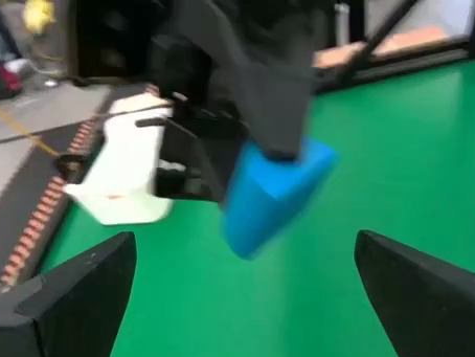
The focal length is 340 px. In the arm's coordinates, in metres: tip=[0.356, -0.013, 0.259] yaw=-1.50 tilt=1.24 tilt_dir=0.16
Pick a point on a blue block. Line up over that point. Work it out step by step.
Blue block: pixel (274, 194)
Spot straight below the gripper: (251, 251)
Error right in the picture ≈ 0.012 m
Error up in the picture ≈ -0.006 m (measured parallel to the ground, though from here the point appears above the landing spot)
Picture right, in the arm's axes = (cos(yaw), sin(yaw)) = (cos(-1.50), sin(-1.50)) = (0.071, -0.997)
Picture up, in the arm's axes = (-sin(yaw), cos(yaw)) = (0.997, 0.071)
Move = error right × picture right + error up × picture up = 0.012 × (0.071, -0.997) + (-0.006) × (0.997, 0.071) = (-0.005, -0.012) m
New position = tip + move = (0.356, -0.013) + (-0.005, -0.012) = (0.351, -0.025) m
Distance to move = √((-0.005)² + (-0.012)²) = 0.013 m
Lined up before the move (within 0.02 m)? 0.013 < 0.02, so yes
